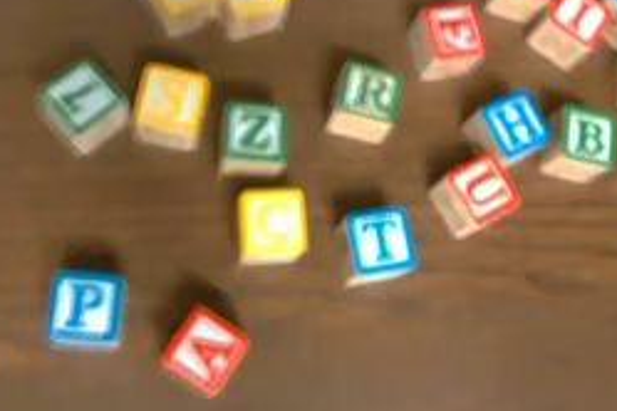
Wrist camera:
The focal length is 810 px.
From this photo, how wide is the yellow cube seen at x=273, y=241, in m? 0.032
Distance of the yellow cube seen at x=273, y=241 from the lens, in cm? 38.0
